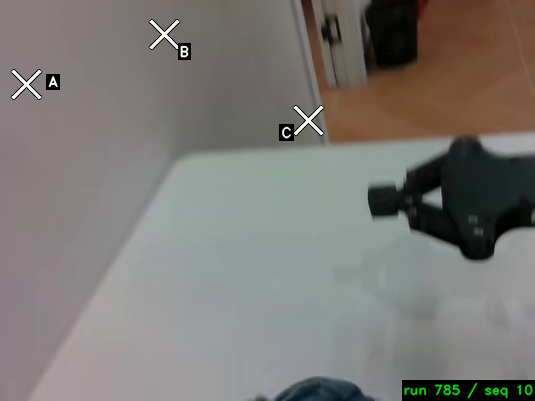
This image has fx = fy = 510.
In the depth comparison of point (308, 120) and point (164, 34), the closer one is point (164, 34).
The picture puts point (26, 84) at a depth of 17 inches.
